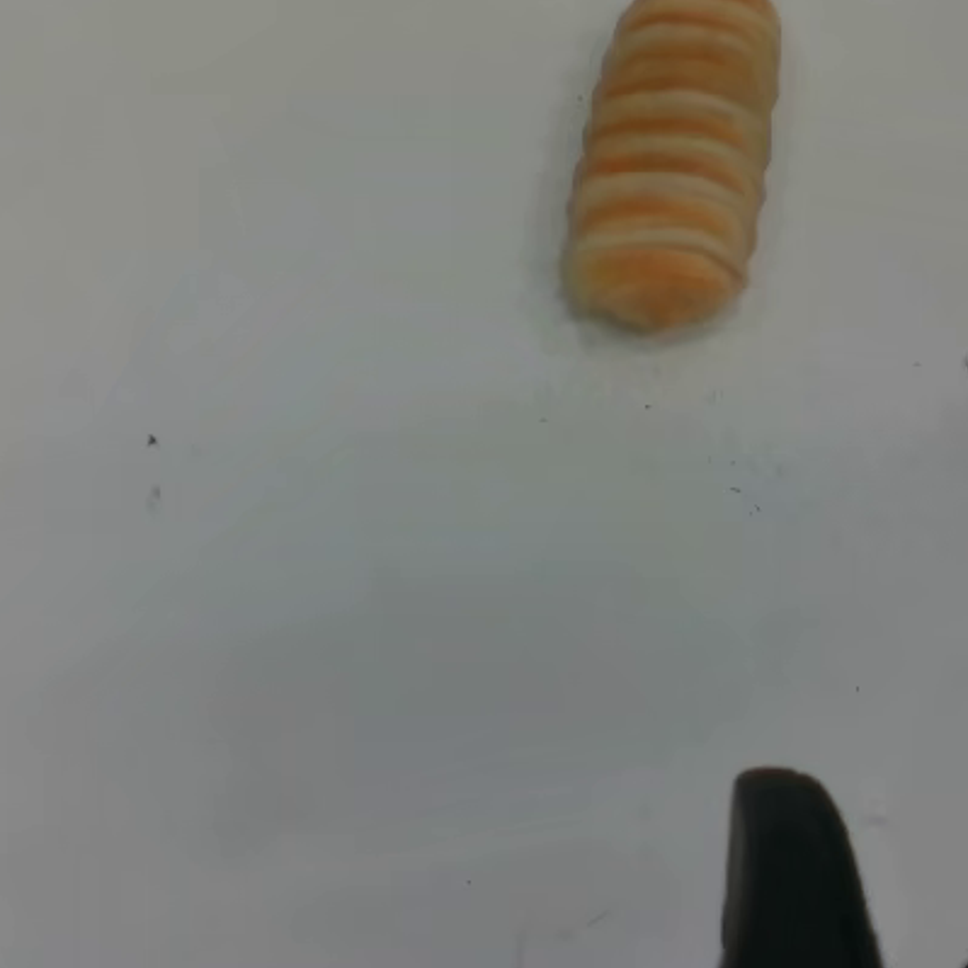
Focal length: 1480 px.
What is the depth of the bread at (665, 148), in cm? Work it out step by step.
Actual span ≈ 6.2 cm
Endpoints: (586, 133), (765, 167)
Span in pixels = √((765 - 586)² + (167 - 133)²) = 182 px
Depth = focal length · actual span / span in pixels = 1480 · 6.2 / 182 = 50.4 cm
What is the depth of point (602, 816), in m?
0.43
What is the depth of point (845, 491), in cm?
47.7
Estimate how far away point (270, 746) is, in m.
0.44
